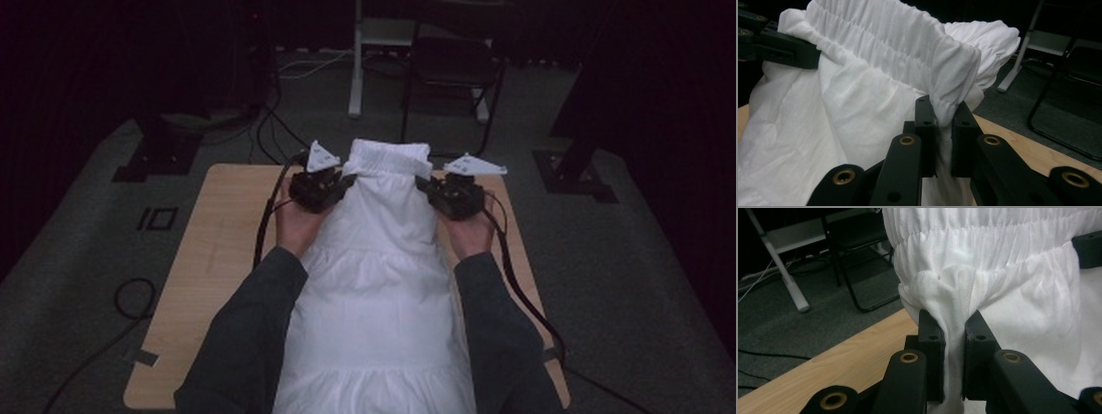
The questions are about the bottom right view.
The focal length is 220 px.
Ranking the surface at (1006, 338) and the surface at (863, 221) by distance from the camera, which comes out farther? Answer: The surface at (863, 221)
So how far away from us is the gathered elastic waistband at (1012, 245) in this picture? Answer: Around 5.2 inches
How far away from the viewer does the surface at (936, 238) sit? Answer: Around 4.1 inches
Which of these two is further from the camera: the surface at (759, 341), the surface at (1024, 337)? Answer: The surface at (759, 341)
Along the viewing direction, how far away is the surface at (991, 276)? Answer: Around 4.9 inches
